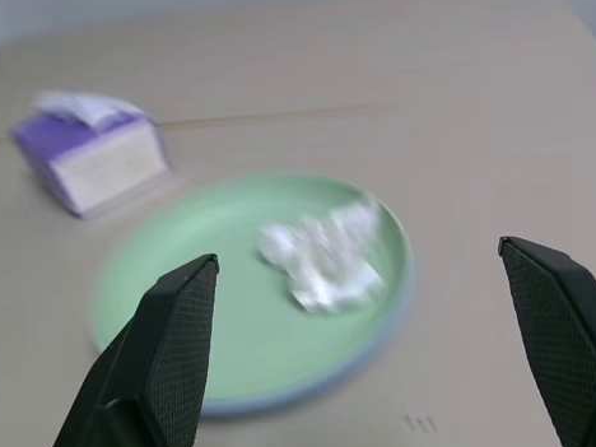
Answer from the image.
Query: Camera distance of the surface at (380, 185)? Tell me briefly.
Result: Around 393 mm.
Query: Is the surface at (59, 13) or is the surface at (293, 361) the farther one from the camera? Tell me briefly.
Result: the surface at (59, 13)
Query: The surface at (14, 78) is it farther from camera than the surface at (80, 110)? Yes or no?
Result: yes
